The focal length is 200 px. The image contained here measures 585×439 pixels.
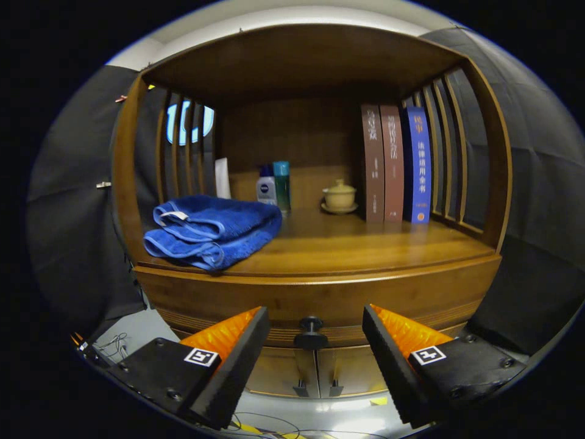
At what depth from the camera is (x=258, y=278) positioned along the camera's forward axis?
0.20 m

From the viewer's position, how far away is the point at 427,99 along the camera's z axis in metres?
0.28

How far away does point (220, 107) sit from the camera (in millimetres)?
464

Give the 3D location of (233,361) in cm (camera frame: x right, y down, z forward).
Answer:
(-3.1, 7.4, 6.7)

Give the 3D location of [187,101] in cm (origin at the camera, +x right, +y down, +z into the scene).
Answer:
(-26.5, -32.6, 34.7)

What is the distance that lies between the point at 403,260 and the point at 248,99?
55.9 cm

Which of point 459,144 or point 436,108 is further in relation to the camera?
point 436,108

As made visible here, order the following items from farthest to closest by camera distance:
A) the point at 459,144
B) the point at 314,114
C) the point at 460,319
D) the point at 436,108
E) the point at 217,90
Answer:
the point at 314,114 > the point at 217,90 > the point at 436,108 > the point at 459,144 > the point at 460,319

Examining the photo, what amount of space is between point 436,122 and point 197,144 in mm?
560

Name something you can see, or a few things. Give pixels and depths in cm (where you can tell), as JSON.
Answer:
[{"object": "blue towel", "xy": [212, 231], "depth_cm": 24.3}, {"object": "countertop", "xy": [361, 243], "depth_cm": 26.6}, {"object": "dark drawer knob", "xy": [311, 332]}, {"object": "books", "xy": [395, 164], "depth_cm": 32.7}]

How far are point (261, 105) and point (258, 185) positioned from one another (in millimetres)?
272

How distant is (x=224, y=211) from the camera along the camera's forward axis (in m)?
0.29

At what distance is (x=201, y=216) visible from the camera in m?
0.27

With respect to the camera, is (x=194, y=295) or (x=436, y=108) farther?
(x=436, y=108)

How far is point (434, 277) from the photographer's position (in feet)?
0.55

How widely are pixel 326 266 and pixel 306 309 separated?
5.9 cm

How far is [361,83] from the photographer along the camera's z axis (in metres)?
0.35

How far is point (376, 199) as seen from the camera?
355 millimetres
